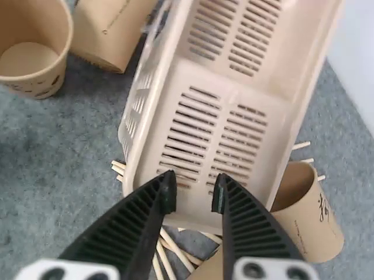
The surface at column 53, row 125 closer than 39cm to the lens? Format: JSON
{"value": true}
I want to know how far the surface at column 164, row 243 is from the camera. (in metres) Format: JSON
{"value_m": 0.262}
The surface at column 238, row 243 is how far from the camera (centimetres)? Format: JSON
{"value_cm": 8.9}
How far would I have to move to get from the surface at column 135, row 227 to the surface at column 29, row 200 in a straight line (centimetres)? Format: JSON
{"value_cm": 18.5}
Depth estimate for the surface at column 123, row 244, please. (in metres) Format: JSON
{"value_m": 0.087}
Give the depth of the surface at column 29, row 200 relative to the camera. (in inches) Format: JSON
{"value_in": 9.2}
